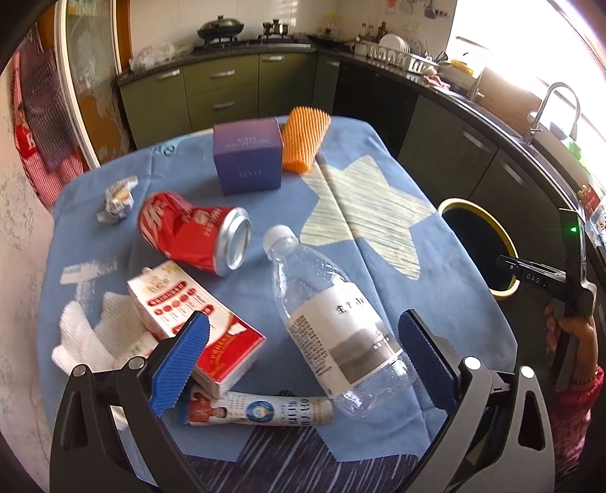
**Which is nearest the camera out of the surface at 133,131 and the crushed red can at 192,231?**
crushed red can at 192,231

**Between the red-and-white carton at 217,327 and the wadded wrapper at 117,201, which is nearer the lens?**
red-and-white carton

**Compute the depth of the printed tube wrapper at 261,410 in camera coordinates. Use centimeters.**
13

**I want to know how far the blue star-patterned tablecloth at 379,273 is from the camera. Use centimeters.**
23

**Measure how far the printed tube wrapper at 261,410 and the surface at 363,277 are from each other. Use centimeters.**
15

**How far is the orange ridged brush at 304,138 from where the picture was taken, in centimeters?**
31

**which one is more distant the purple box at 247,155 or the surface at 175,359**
purple box at 247,155

